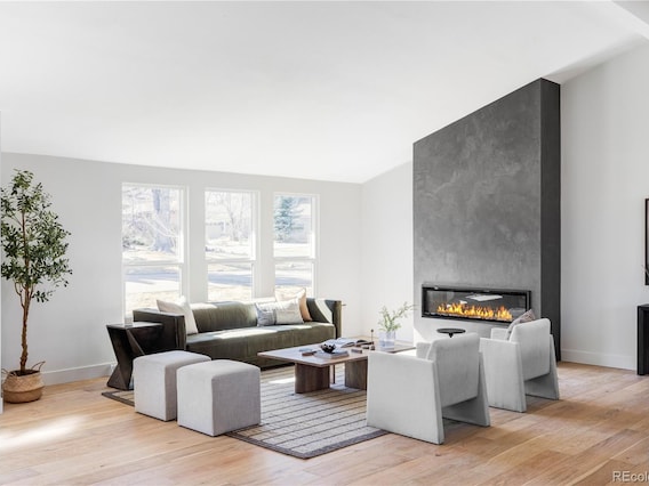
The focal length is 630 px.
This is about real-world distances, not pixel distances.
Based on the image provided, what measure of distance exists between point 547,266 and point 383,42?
318 centimetres

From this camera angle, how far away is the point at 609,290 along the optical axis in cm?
679

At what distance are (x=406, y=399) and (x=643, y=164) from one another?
403 cm

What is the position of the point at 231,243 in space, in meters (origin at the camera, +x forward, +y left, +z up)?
(7.75, 1.14, -0.01)

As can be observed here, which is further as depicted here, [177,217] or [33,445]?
[177,217]

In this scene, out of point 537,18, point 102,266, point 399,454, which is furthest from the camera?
point 102,266

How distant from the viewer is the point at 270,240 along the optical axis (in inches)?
319

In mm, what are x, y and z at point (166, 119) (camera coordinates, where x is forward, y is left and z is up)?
(5828, 1461, 1144)

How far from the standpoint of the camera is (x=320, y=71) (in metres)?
5.52

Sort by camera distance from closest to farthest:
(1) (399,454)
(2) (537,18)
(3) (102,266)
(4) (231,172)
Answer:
(1) (399,454)
(2) (537,18)
(3) (102,266)
(4) (231,172)

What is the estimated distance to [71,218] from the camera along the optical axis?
6.23m

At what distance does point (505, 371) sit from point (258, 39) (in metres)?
3.22

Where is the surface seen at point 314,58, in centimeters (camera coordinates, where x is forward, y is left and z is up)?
(527, 8, 154)

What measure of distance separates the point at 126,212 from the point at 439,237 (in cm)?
363

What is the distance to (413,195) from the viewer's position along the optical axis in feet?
26.6

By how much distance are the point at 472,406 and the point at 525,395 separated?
790 mm

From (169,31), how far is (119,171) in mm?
2565

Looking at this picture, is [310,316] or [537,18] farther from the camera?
[310,316]

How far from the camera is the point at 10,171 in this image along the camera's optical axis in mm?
5871

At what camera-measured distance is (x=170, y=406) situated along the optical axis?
4814mm

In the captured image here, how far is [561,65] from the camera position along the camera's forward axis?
21.5 feet

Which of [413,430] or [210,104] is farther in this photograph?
[210,104]

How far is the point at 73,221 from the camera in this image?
6248mm
